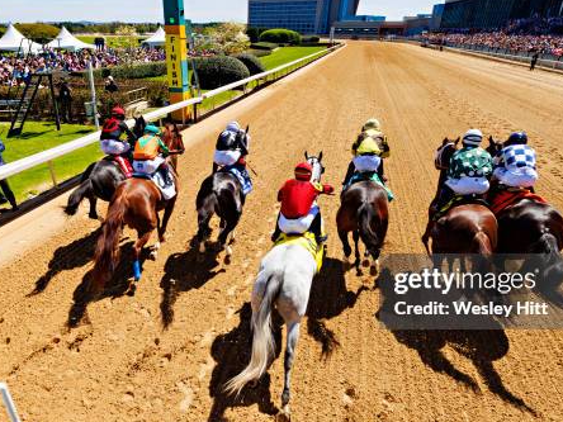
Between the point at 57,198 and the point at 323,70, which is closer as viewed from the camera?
the point at 57,198

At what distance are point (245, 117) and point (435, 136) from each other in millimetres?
7520

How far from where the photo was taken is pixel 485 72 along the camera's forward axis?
3004 centimetres

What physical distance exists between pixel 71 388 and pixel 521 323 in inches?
216

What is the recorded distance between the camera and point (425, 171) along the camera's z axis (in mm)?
9559

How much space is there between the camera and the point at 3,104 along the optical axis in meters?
16.7

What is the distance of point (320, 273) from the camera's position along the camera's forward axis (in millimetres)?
5962

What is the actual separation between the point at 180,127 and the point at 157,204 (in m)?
8.79

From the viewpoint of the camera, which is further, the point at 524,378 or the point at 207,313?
the point at 207,313

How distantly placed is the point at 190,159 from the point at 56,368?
713 centimetres

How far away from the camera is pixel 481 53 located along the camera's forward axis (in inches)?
1998

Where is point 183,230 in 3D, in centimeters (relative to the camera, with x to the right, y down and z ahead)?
(-183, 35, 715)

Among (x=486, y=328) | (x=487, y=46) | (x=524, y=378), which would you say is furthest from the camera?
(x=487, y=46)

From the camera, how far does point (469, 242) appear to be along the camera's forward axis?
14.8 feet

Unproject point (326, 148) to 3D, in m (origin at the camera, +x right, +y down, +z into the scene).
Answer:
(1.41, -1.93, 11.33)

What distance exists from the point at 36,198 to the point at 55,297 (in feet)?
12.4

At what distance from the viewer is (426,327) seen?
479 cm

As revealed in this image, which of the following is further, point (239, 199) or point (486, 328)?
point (239, 199)

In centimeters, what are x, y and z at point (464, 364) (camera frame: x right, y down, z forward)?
(216, 180, 423)

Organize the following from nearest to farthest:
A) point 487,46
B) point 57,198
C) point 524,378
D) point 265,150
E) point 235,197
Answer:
point 524,378 → point 235,197 → point 57,198 → point 265,150 → point 487,46

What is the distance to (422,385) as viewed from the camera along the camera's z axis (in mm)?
3975

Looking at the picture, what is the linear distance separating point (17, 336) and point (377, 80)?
24906 millimetres

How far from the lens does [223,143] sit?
6.26 m
